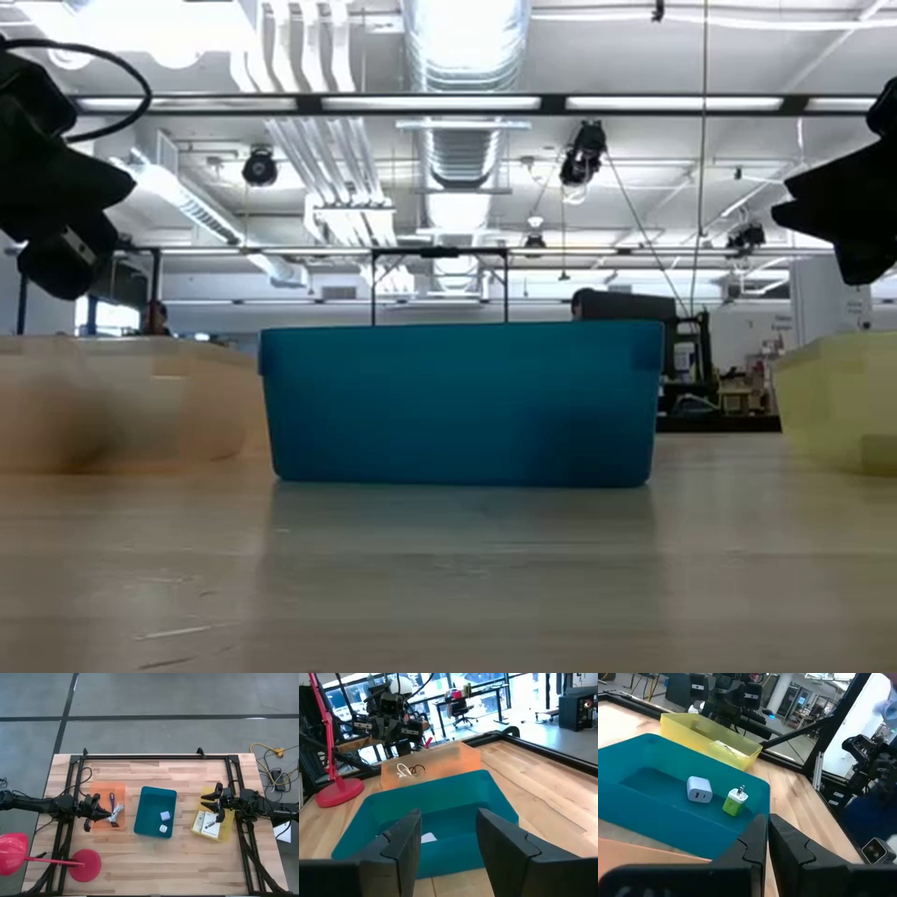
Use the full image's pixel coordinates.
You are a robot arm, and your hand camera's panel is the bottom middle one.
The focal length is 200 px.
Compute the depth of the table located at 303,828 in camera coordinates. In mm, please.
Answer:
486 mm
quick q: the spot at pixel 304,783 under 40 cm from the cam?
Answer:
No
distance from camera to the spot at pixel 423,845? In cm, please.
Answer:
24.6 cm
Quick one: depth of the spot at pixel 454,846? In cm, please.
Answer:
25.1 cm
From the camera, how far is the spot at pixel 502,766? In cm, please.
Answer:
57.2 cm
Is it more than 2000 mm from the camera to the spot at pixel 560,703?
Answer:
Yes
